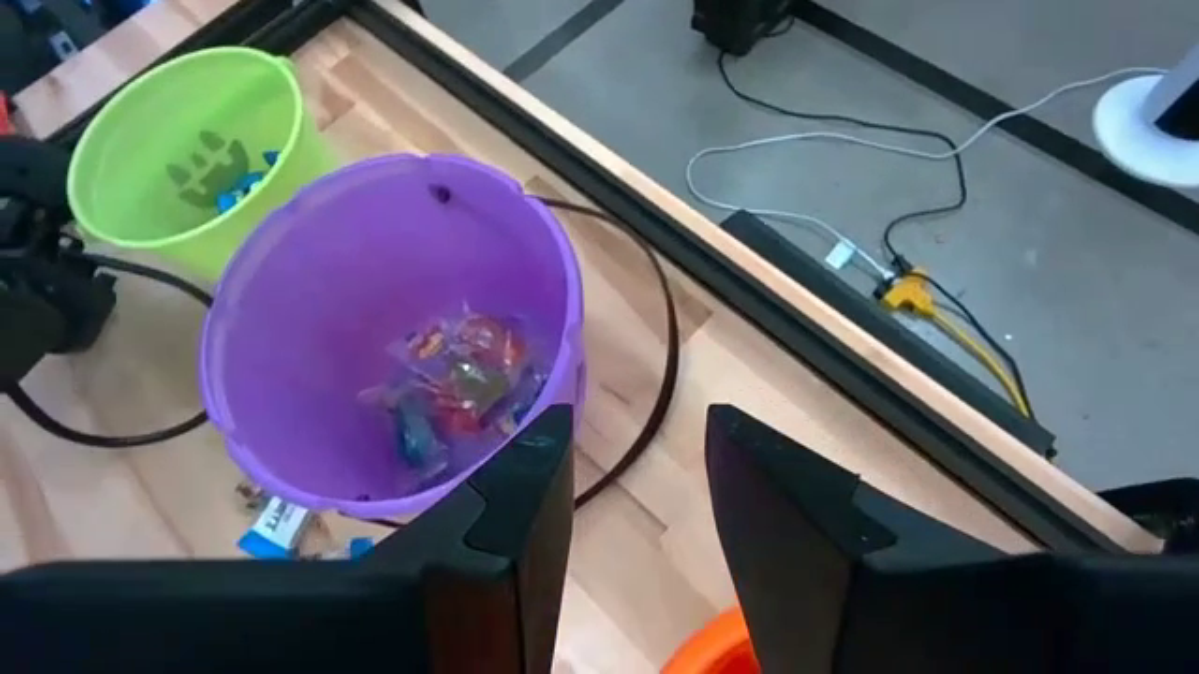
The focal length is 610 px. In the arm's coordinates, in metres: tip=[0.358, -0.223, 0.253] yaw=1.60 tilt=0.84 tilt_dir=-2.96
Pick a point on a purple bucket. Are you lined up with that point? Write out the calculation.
Purple bucket: at (405, 356)
Where the gripper would land if it went straight down: (691, 573)
Offset right in the picture ≈ -0.169 m
Offset up in the picture ≈ 0.126 m
Picture right, in the arm's axes = (cos(yaw), sin(yaw)) = (cos(1.60), sin(1.60)) = (-0.029, 1.000)
Picture up, in the arm's axes = (-sin(yaw), cos(yaw)) = (-1.000, -0.029)
Move = offset right × picture right + offset up × picture up = -0.169 × (-0.029, 1.000) + 0.126 × (-1.000, -0.029) = (-0.121, -0.173) m
Goal = tip + move = (0.358, -0.223) + (-0.121, -0.173) = (0.237, -0.396) m
Length of the move = √((-0.121)² + (-0.173)²) = 0.211 m
Lined up (within 0.02 m)? 0.211 ≥ 0.02, so no
